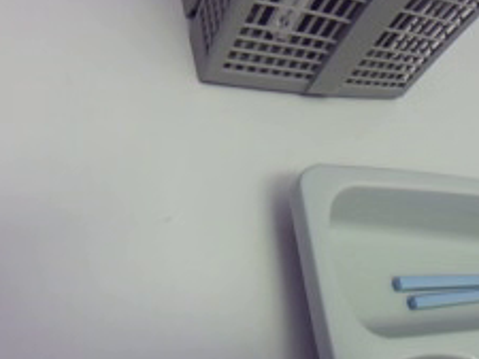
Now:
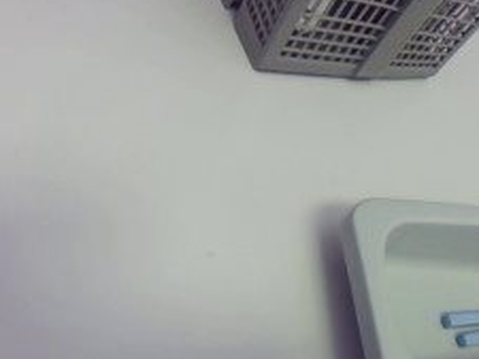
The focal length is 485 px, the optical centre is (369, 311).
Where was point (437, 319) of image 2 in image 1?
[387, 282]
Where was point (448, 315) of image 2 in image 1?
[398, 279]
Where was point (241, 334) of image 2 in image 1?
[195, 293]
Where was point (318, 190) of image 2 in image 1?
[273, 161]
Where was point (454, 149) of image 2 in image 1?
[412, 125]
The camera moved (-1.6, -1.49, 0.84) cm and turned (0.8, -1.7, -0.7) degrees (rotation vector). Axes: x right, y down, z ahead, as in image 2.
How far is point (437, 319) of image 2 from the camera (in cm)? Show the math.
Same point in image 1: (387, 282)
Lens distortion: small
Without the rotation = (387, 282) rotated by (-0.8, 1.7, 0.7) degrees = (402, 289)
Parallax in x = 402 − 437 = -35 px
Pixels from centre = 402 − 369 = 33 px
Depth = (focal length × move right − pixels from centre × move ahead) / parallax = (485 × (-1.6) − 33 × 0.84) / (-35) = (-776 − 27.72) / (-35) = -803.72 / (-35) = 23.0 cm
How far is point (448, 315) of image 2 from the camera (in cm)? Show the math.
Same point in image 1: (398, 279)
Lens distortion: small
Without the rotation = (398, 279) rotated by (-0.8, 1.7, 0.7) degrees = (413, 286)
Parallax in x = 413 − 448 = -35 px
Pixels from centre = 413 − 369 = 44 px
Depth = (focal length × move right − pixels from centre × move ahead) / parallax = (485 × (-1.6) − 44 × 0.84) / (-35) = (-776 − 36.96) / (-35) = -812.96 / (-35) = 23.2 cm
